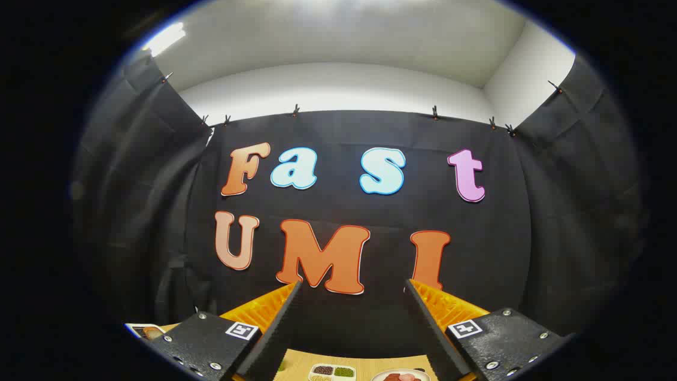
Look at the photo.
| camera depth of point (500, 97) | 1679 mm |
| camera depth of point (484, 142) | 798 mm |
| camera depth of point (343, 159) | 865 mm |
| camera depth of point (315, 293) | 677 mm |
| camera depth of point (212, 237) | 906 mm |
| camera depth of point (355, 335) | 583 mm |
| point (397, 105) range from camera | 1815 mm |
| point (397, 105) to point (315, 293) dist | 2012 mm |
